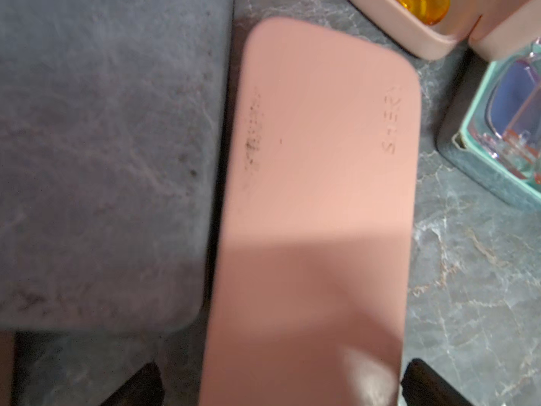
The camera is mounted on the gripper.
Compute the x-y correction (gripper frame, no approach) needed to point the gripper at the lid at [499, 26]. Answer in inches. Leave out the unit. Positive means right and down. [3.2, -4.2]
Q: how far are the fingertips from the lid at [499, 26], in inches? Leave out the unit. 5.8
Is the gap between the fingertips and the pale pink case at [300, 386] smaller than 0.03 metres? yes
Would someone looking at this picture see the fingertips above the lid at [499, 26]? no
